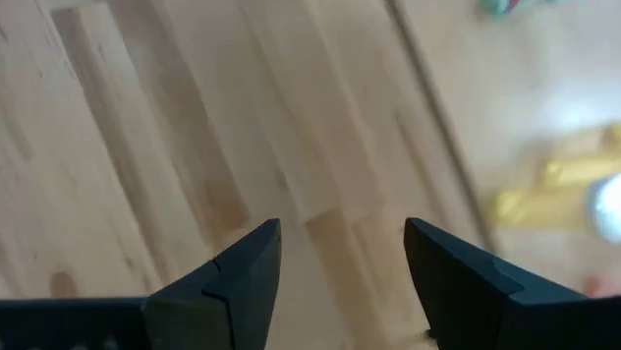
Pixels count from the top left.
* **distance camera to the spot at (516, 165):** 0.383 meters
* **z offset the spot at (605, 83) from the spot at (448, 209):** 0.090 meters
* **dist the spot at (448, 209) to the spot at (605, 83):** 0.328 meters
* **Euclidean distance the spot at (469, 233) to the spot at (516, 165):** 0.110 meters
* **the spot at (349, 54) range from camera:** 0.337 meters
